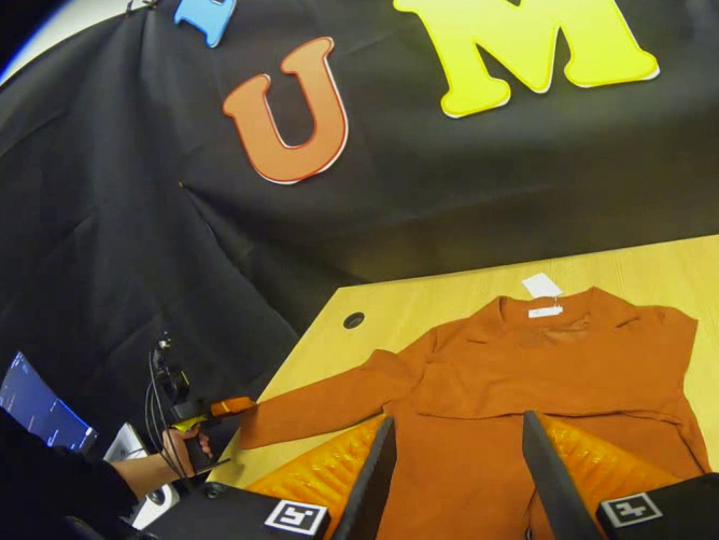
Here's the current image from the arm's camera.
3D distance between point (214, 340) and point (657, 414):
101.8 cm.
3D distance between point (182, 289) and point (259, 468):
56.4 cm.
3D distance between point (563, 124) and point (622, 276):
31.6 cm.
point (622, 276) z-depth:
47.0 cm.
farther from viewpoint point (259, 468) vs point (563, 124):
Point (259, 468).
measured depth of point (485, 524):
25.7 cm.
point (657, 414) camera depth:
25.2 cm.
point (214, 340) z distance from camera:
93.3 cm.
